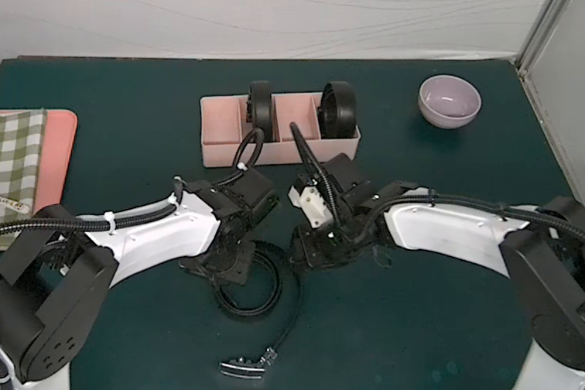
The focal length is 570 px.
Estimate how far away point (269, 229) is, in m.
0.781
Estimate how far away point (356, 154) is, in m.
1.060
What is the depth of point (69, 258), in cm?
53.3
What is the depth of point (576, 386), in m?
0.547
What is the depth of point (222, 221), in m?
0.655
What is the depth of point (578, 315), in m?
0.487
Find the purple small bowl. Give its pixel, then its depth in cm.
(445, 101), 113.8 cm
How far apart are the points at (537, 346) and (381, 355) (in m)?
0.354
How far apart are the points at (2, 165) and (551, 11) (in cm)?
111.7
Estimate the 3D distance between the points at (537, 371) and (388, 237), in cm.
20.0
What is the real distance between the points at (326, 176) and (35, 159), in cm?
57.9
